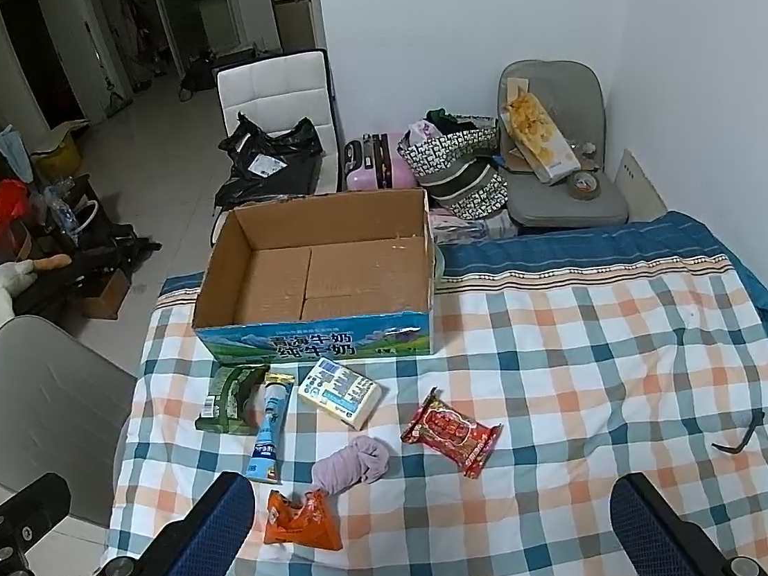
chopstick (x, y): Not visible.
green packet position in the image: <231, 398>
the yellow-and-blue pack length: 10.0 centimeters.
pixel of the orange packet: <303, 520>
